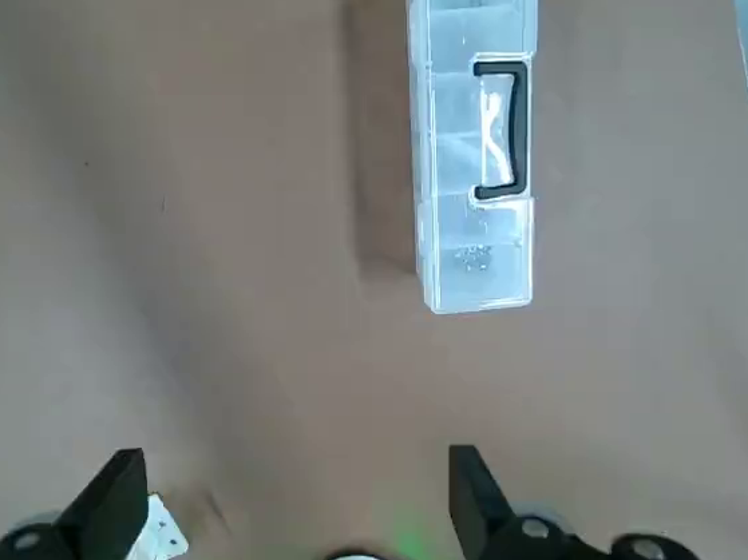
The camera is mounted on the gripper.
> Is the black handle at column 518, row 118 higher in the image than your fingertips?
yes
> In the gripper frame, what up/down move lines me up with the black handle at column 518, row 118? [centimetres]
15.6 up
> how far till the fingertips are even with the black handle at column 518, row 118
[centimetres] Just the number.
34.9
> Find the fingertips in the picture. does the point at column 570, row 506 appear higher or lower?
lower
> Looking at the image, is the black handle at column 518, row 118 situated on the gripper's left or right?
right
